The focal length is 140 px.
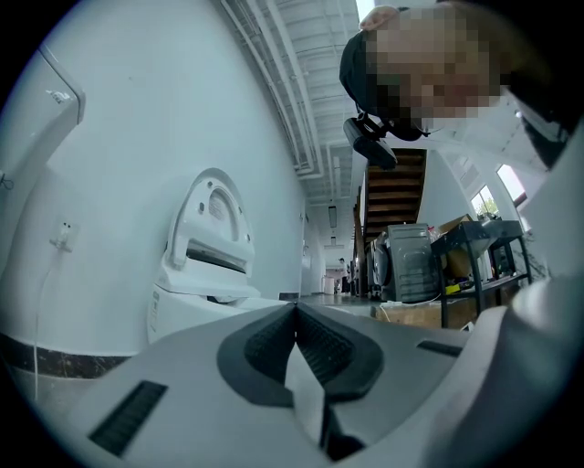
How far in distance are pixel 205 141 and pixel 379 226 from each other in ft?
11.09

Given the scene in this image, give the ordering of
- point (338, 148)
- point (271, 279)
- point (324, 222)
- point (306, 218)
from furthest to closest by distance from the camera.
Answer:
point (324, 222), point (306, 218), point (338, 148), point (271, 279)

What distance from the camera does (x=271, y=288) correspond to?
4.307 feet

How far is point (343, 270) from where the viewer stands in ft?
13.33

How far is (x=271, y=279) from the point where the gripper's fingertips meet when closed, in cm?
131.0

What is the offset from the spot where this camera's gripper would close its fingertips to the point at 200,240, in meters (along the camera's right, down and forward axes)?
(-0.303, -0.032, 0.280)

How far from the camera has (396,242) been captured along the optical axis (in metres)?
1.23

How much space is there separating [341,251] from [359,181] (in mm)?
2276

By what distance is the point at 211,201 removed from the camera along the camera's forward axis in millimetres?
587

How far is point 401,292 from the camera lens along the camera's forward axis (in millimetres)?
1046

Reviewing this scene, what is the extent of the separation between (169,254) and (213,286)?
0.16 metres

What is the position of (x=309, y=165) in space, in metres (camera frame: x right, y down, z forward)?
(0.307, -1.243, 2.336)

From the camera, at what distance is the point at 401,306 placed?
0.92 meters

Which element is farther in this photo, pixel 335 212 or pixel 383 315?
pixel 335 212

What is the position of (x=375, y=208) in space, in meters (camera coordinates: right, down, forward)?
(1.748, -0.539, 2.634)

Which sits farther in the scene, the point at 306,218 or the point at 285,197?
the point at 306,218

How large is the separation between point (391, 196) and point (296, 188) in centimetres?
195.2

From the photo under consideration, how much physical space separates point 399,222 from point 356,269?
153.2 cm

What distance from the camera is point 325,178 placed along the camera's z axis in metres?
2.80

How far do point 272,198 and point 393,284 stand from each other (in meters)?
1.55

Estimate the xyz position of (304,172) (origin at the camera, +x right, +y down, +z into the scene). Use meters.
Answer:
(0.217, -1.177, 2.472)

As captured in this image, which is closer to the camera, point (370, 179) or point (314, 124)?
point (314, 124)

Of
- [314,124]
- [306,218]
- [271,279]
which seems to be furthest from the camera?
[306,218]

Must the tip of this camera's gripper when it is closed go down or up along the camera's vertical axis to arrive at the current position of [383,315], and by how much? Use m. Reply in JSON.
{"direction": "down", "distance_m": 0.624}

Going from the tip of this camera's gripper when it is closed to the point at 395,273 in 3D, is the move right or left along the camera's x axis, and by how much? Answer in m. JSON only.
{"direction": "right", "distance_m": 0.992}

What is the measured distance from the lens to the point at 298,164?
7.561 feet

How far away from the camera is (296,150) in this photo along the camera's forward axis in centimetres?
202.0
